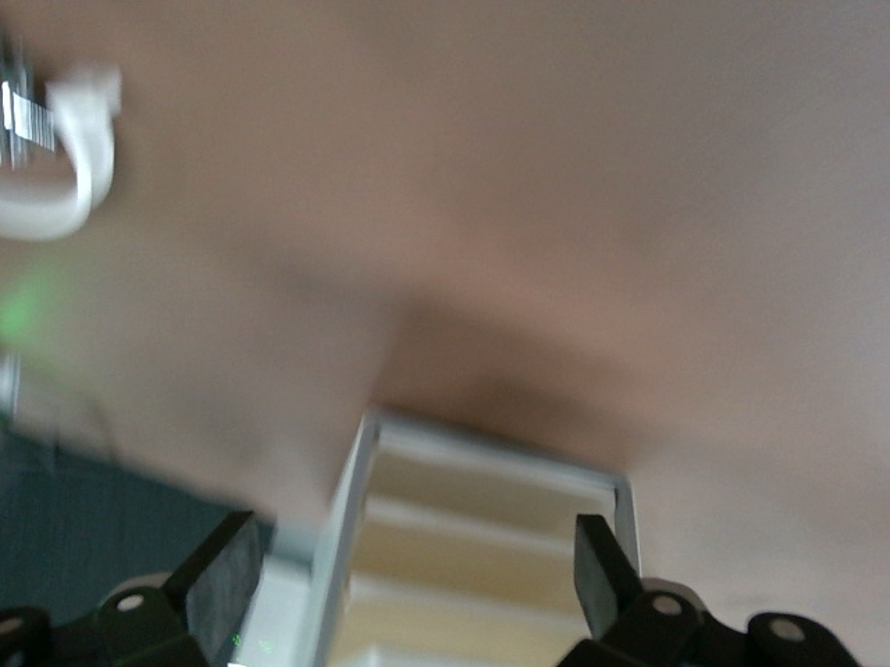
- Please report the left/right offset of the white curved clip from the gripper.
A: 16.9 centimeters to the left
B: 16.9 centimeters to the right
- A
- How much reach is still needed along the approach axis to get level with the white curved clip?
A: 23.0 centimeters
B: 5.4 centimeters
C: 11.1 centimeters
D: 47.7 centimeters
- C
- The white curved clip: how far above or below the gripper axis, as the wrist camera sees it?
A: 17.0 centimeters up
B: 17.0 centimeters down
- A
